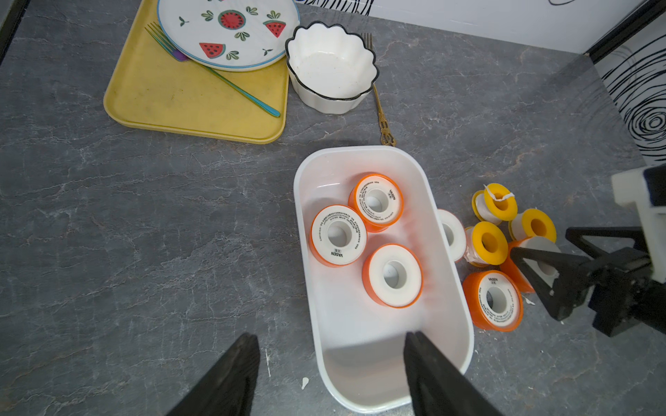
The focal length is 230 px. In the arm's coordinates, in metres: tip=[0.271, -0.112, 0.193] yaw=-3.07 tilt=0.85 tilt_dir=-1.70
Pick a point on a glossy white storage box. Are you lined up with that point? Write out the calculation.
Glossy white storage box: at (359, 330)
Where the gripper would land if lowered straight down: (295, 316)
Gap right in the image ~ 0.076 m
Gap up in the image ~ -0.015 m
Image right, in the arm's axes = (cos(yaw), sin(yaw)) = (cos(-3.07), sin(-3.07)) = (-0.997, -0.072)
Image up, in the arm's axes = (-sin(yaw), cos(yaw)) = (0.072, -0.997)
Move = gap right * image right + gap up * image up = 0.076 * (-0.997, -0.072) + (-0.015) * (0.072, -0.997) = (-0.077, 0.009) m
New position = tip + move = (0.271, -0.112) + (-0.077, 0.009) = (0.194, -0.103) m
Distance to move = sqrt((-0.077)**2 + 0.009**2) = 0.078 m
Lined up (within 0.02 m)? 0.078 >= 0.02, so no
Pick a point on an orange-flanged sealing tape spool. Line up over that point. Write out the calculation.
Orange-flanged sealing tape spool: at (493, 298)
Where the gripper would land if lowered straight down: (295, 316)
Gap right in the image ~ 0.268 m
Gap up in the image ~ 0.018 m
Image right, in the arm's axes = (cos(yaw), sin(yaw)) = (cos(-3.07), sin(-3.07)) = (-0.997, -0.072)
Image up, in the arm's axes = (-sin(yaw), cos(yaw)) = (0.072, -0.997)
Move = gap right * image right + gap up * image up = 0.268 * (-0.997, -0.072) + 0.018 * (0.072, -0.997) = (-0.266, -0.037) m
New position = tip + move = (0.271, -0.112) + (-0.266, -0.037) = (0.005, -0.149) m
Distance to move = sqrt((-0.266)**2 + (-0.037)**2) = 0.269 m
Lined up before moving (within 0.02 m)? 0.269 >= 0.02, so no
